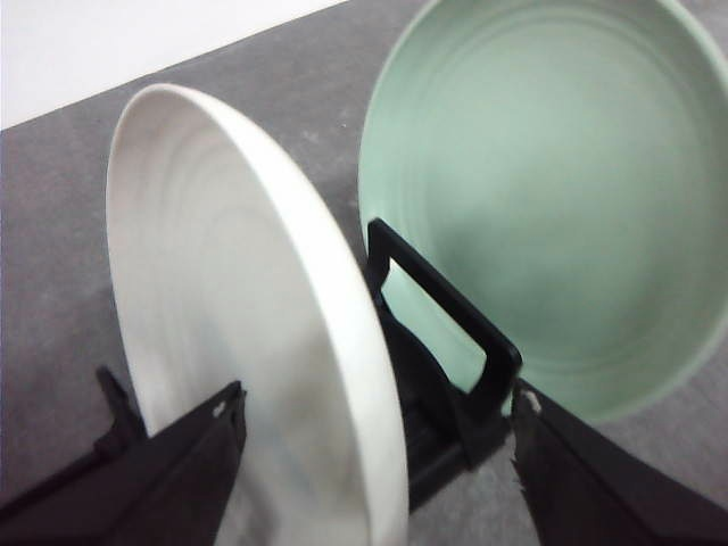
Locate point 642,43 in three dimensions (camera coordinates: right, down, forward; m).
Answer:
(0.099, -0.086, 0.195)

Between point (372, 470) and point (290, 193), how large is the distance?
2.49 inches

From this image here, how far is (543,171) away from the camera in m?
0.25

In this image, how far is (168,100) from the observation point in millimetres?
167

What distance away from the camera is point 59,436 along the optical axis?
11.22 inches

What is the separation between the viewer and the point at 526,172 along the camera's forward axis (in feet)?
0.83

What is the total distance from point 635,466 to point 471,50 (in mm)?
221

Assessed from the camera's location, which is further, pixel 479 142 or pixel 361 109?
pixel 361 109

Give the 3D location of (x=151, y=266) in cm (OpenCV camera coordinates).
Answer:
(-10.8, -0.3, 24.7)

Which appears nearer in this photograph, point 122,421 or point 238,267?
point 238,267

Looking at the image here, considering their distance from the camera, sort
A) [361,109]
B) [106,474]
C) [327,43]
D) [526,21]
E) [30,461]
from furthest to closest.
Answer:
[327,43]
[361,109]
[30,461]
[526,21]
[106,474]

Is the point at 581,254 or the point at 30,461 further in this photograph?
the point at 30,461

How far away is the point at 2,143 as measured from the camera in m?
0.46

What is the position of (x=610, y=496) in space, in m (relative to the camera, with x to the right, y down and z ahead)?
(0.036, 0.035, 0.081)

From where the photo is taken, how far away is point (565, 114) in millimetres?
231

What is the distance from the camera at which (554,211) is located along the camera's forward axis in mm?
245

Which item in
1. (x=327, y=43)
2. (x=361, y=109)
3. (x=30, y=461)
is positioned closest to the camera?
(x=30, y=461)

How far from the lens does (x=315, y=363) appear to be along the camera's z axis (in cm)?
17.3

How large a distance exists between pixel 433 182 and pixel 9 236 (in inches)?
12.61

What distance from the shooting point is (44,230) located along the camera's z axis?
0.39 meters

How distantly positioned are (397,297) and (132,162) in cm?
15.4

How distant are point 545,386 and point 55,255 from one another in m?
0.34

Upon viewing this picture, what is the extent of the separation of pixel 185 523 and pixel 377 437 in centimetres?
4.0
